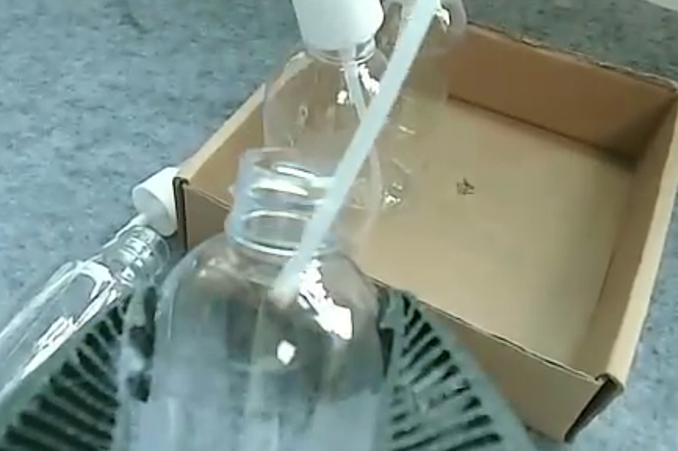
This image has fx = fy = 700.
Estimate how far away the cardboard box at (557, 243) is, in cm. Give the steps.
Actual size ≈ 10.1 cm
Edge pixels: (408, 199), (657, 273)
Size in pixels = √((657 − 408)² + (273 − 199)²) = 260 px
Distance = focal length × actual size ÷ size in pixels = 700 × 10.1 ÷ 260 = 27.2 cm
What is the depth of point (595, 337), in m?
0.231
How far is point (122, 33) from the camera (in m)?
0.376
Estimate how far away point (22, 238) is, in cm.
27.2
